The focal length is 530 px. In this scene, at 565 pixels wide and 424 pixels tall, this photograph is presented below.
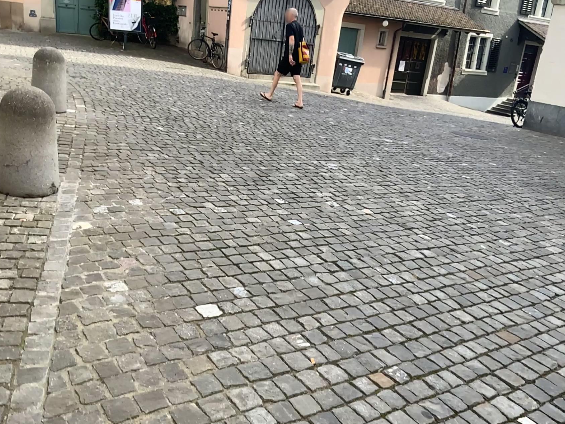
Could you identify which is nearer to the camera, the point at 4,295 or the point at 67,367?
the point at 67,367

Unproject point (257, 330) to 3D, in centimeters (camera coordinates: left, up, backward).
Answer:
(11, -54, -242)

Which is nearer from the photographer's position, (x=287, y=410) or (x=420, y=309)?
(x=287, y=410)

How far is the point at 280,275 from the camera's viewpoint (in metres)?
3.01

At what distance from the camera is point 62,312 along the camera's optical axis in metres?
2.27

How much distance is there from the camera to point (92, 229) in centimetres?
315

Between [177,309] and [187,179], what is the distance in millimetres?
2121

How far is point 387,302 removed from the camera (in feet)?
9.62

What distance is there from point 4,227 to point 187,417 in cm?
183

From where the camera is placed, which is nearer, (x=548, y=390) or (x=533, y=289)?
(x=548, y=390)

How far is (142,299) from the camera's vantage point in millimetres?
2473

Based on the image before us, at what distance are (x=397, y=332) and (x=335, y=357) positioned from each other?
1.52ft

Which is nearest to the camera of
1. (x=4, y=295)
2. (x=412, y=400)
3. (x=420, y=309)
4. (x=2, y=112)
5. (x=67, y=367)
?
(x=67, y=367)

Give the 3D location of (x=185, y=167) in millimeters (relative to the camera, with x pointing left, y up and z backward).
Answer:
(872, 399, -4748)

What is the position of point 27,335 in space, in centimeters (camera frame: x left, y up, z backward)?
(102, -49, -209)

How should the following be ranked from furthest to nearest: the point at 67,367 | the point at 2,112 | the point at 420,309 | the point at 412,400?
the point at 2,112 > the point at 420,309 > the point at 412,400 > the point at 67,367

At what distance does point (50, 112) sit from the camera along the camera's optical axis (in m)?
3.43

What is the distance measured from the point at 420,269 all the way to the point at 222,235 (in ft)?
4.24

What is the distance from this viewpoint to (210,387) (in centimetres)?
197

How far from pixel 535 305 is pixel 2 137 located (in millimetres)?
3481

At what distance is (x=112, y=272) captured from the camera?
8.77 feet

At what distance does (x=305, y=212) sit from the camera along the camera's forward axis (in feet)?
13.7

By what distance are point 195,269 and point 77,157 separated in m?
2.26
